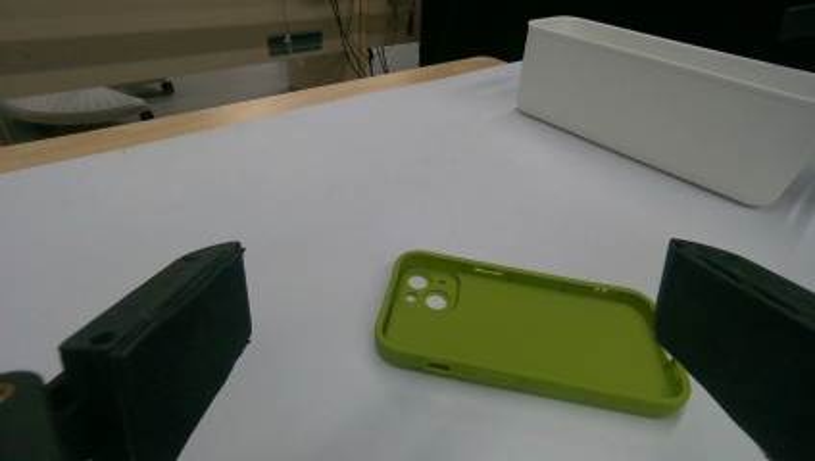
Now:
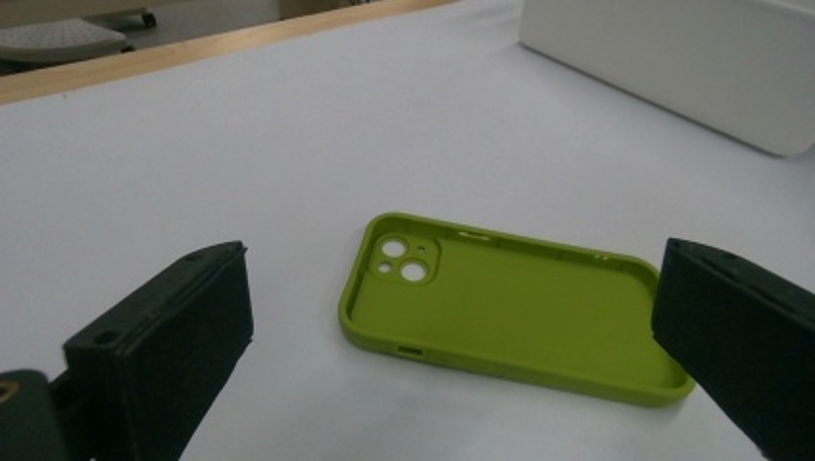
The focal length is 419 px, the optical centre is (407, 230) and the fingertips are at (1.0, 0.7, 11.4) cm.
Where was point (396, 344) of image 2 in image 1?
[427, 360]
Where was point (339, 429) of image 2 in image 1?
[379, 434]
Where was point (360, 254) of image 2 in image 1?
[390, 286]
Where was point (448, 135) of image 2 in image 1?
[459, 187]
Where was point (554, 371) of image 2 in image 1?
[565, 383]
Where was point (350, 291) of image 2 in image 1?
[384, 316]
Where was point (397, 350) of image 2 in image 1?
[427, 366]
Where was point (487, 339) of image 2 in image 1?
[505, 357]
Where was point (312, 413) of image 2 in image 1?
[355, 421]
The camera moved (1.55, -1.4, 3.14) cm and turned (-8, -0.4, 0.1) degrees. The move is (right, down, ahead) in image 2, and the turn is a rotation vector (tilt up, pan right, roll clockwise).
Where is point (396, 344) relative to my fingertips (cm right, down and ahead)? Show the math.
In image 1: (427, 360)
Lens distortion: small
Corrected for the turn = (427, 360) rotated by (8, 0.4, -0.1) degrees = (429, 298)
Disparity in y = 298 - 344 = -46 px
Pixels from centre = 298 - 230 = 68 px
Depth = (focal length × move down - pixels from centre × move ahead) / disparity = (419 × (-1.4) - 68 × 3.14) / (-46) = (-586.6 - 213.52) / (-46) = -800.12 / (-46) = 17.4 cm
Right of the camera = (x - centre x) × depth / focal length = (396 - 407) × 17.4 / 419 = -0.5 cm
Down from the camera = (y - centre y) × depth / focal length = (344 - 230) × 17.4 / 419 = 4.7 cm
From the fingertips = (right, down, depth) - fingertips = (-0.5, 4.7, 17.4) - (1.0, 0.7, 11.4) = (-1.5, 4.0, 6.0) cm
Between the fingers? no
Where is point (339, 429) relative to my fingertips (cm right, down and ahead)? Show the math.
In image 1: (379, 434)
Lens distortion: small
Corrected for the turn = (379, 434) rotated by (8, 0.4, -0.1) degrees = (384, 366)
Disparity in y = 366 - 429 = -63 px
Pixels from centre = 366 - 230 = 136 px
Depth = (focal length × move down - pixels from centre × move ahead) / disparity = (419 × (-1.4) - 136 × 3.14) / (-63) = (-586.6 - 427.04) / (-63) = -1013.64 / (-63) = 16.1 cm
Right of the camera = (x - centre x) × depth / focal length = (339 - 407) × 16.1 / 419 = -2.6 cm
Down from the camera = (y - centre y) × depth / focal length = (429 - 230) × 16.1 / 419 = 7.6 cm
From the fingertips = (right, down, depth) - fingertips = (-2.6, 7.6, 16.1) - (1.0, 0.7, 11.4) = (-3.6, 6.9, 4.7) cm
Between the fingers? no
